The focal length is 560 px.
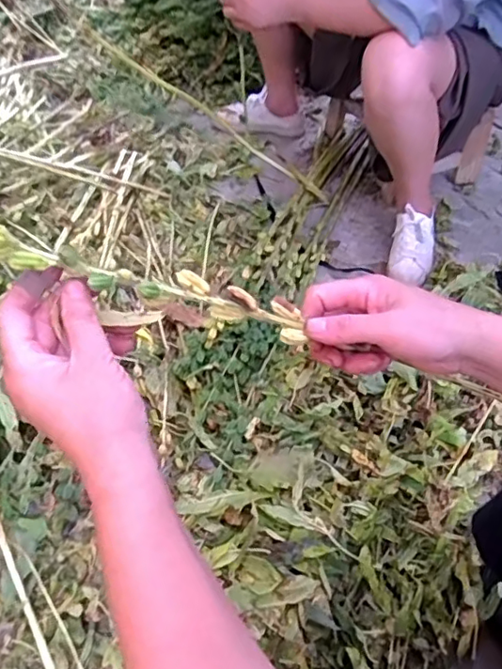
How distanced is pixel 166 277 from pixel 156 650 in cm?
81.4

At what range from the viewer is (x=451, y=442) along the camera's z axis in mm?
808

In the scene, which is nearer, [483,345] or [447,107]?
[483,345]

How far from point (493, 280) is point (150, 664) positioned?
929mm

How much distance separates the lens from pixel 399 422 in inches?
32.02

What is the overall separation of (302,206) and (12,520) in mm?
745

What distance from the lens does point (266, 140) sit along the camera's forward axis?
1304mm

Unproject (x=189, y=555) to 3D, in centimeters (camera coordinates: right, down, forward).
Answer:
(-3.1, 11.9, 29.4)

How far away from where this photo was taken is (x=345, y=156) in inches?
48.01

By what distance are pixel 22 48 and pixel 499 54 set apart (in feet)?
3.643

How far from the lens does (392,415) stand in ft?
2.610

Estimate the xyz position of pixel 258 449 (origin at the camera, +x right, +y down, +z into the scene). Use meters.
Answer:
(0.014, 0.165, 0.778)

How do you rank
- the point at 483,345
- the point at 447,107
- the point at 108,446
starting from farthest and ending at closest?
the point at 447,107, the point at 483,345, the point at 108,446

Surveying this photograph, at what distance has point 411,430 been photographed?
2.709ft

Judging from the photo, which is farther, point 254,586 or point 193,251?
point 193,251

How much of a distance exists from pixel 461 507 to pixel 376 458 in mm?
145

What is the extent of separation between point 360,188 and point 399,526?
745mm

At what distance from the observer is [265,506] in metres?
0.708

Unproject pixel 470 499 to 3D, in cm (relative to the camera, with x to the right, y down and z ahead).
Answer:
(32.2, 24.3, 78.5)

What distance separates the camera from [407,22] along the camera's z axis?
0.785 m

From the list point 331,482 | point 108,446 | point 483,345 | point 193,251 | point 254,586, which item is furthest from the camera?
point 193,251

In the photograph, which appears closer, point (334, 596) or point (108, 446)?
point (108, 446)

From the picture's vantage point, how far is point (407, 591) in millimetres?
655
